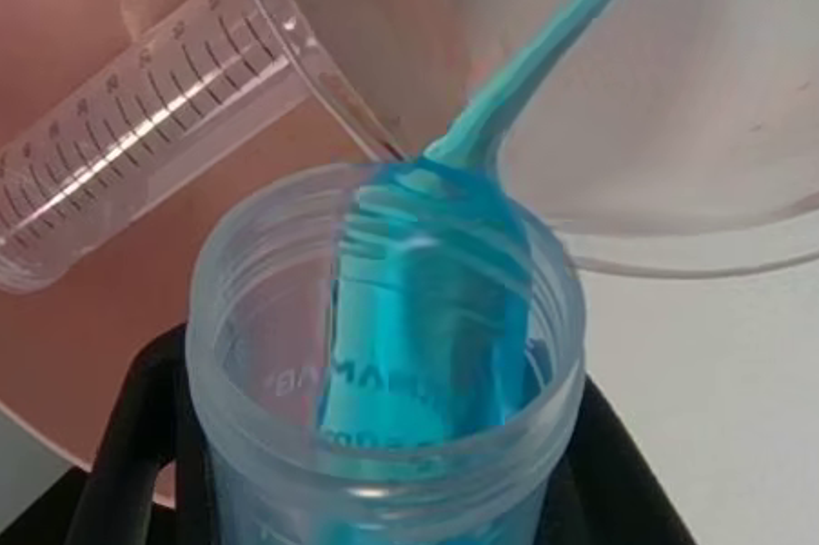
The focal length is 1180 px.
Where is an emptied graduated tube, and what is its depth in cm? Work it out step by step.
Location: (204, 80)
Endpoints: (80, 89), (164, 197)
Span in the image = √((164 − 80)² + (197 − 89)²) = 137 px
True span ≈ 2.7 cm
Depth = focal length × true span / span in the image = 1180 × 2.7 / 137 = 23.3 cm
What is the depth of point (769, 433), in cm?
25.1
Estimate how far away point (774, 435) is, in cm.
24.9
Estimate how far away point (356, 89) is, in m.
0.12
